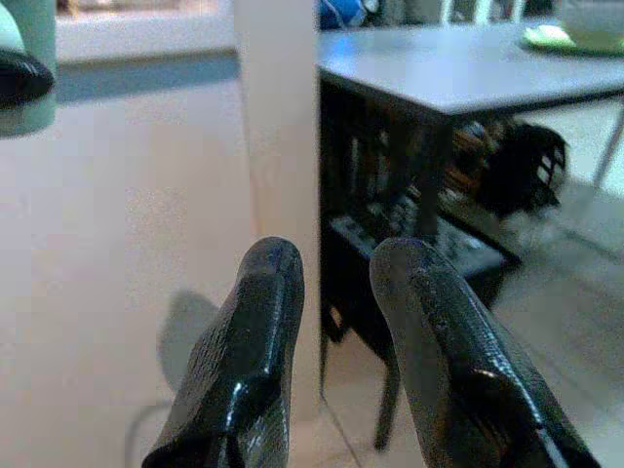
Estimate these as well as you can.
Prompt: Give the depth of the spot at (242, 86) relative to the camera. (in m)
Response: 0.458 m

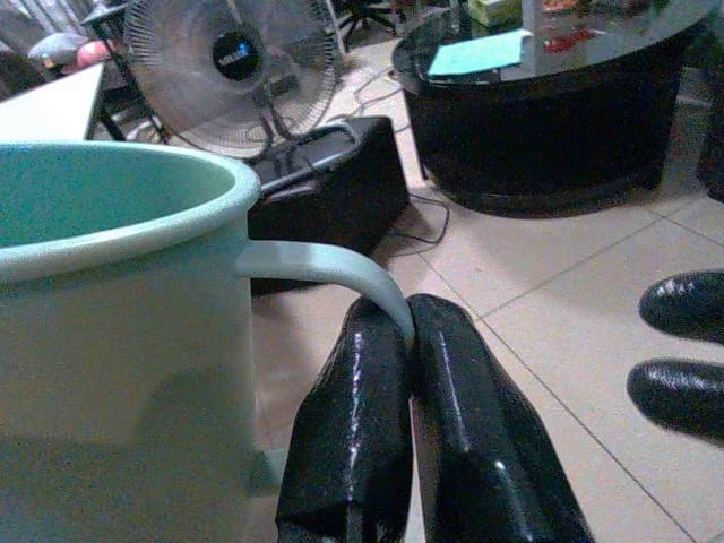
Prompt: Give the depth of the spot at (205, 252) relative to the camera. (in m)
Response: 0.078 m

